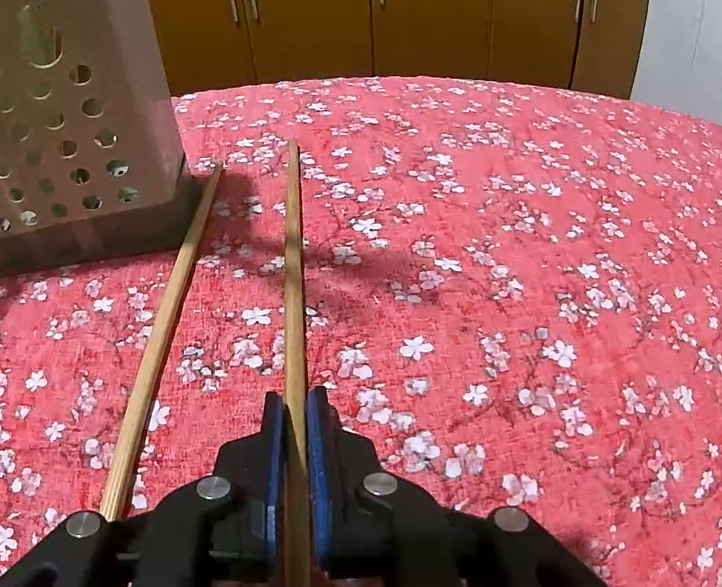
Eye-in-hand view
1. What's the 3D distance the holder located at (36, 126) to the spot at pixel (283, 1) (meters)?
1.183
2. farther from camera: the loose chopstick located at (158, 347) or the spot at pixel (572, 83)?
spot at pixel (572, 83)
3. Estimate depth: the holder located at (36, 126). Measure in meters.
0.116
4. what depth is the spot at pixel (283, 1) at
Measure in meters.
1.002
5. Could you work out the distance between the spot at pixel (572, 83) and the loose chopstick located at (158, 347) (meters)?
1.722
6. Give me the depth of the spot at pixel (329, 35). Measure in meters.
1.111
